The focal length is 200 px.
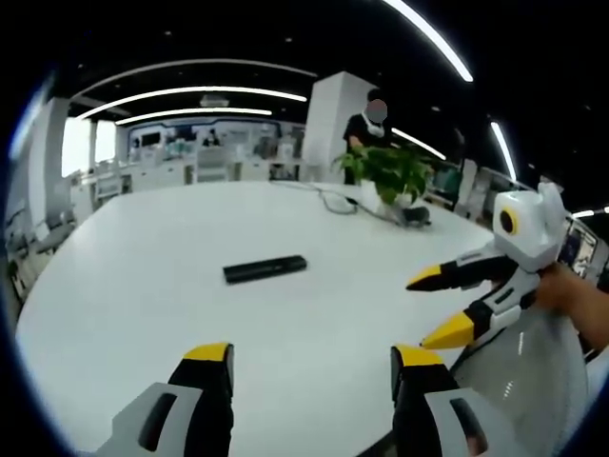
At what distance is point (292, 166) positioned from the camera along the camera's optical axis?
11.050 feet

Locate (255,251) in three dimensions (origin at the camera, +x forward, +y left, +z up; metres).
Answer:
(0.399, 0.121, -0.015)

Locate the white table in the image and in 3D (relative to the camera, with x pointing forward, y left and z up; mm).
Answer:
[143,286], at (240, 285, -69)

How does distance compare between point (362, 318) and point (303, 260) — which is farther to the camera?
point (303, 260)

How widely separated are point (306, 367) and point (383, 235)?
47.7cm

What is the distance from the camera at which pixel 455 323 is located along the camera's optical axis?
0.430 feet

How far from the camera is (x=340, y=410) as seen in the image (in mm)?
148

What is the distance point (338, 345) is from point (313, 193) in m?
0.813

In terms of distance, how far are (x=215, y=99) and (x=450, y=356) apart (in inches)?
188.28

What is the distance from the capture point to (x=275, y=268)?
1.121 feet

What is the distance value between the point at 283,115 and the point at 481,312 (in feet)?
15.338

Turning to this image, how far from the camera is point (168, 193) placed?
71.2 cm

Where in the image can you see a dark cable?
[335,200]

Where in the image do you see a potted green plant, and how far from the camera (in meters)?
(388, 174), 0.649 meters

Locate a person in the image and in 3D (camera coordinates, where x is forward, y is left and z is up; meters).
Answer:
(366, 129), at (1.337, -0.400, 0.890)

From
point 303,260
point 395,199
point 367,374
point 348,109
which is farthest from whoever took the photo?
point 348,109

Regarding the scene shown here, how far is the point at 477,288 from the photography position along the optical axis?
0.379m

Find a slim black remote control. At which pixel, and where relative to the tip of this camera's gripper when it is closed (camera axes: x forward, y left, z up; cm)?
[265,269], offset (20.7, 8.1, 0.8)

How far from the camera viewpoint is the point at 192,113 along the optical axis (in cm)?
295.0

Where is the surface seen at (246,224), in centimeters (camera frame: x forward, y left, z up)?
(51.5, 18.1, 5.4)

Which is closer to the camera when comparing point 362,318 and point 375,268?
point 362,318

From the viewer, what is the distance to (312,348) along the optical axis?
21.9 cm
